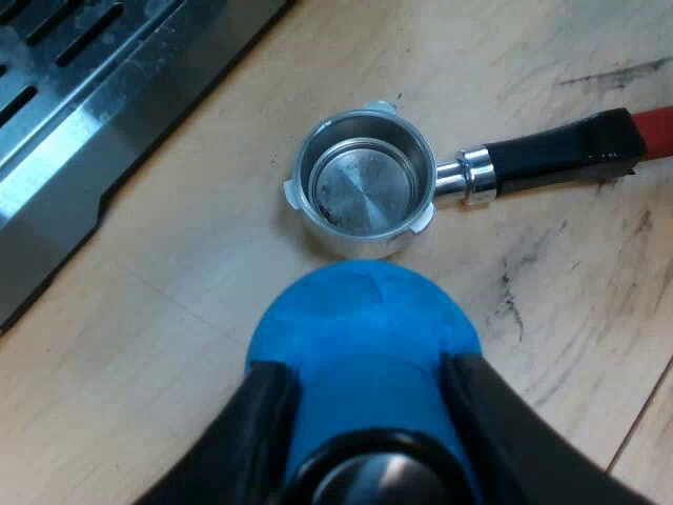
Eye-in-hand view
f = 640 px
The depth at the blue tamper seen at 364,347 is 4.4 in.
Of the metal holder seen at 366,184 and the point at 623,99, the one nearer the lens is the metal holder seen at 366,184.
The distance between the camera and the wooden table seen at 548,304 comes out to 11.6 in.
The metal holder seen at 366,184 and the wooden table seen at 548,304 are 4.0 in apart.
The point at 636,488 sits 10.7 in from the camera.
The z-distance from the camera to the point at 648,357 is 11.4 in.
The 3D distance between the point at 636,488 and the blue tamper seen at 364,347 comes to 8.5 in.
